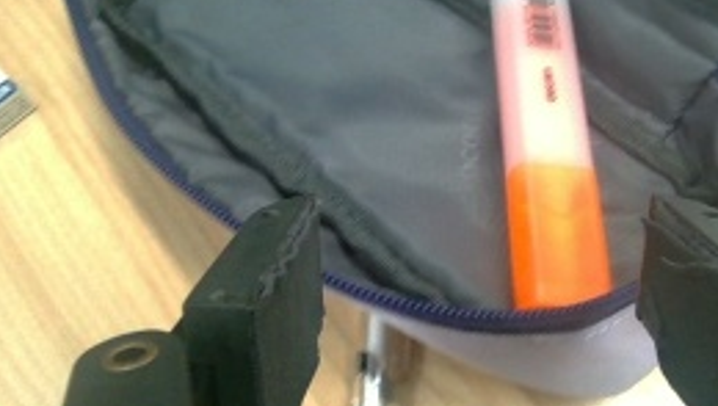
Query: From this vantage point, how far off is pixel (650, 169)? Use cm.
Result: 18.0 cm
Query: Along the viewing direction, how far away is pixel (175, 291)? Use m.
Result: 0.186 m
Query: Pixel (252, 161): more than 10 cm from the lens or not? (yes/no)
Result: Yes
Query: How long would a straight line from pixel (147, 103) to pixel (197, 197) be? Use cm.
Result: 4.8 cm
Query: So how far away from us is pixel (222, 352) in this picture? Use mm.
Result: 71 mm
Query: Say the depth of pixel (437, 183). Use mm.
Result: 182 mm
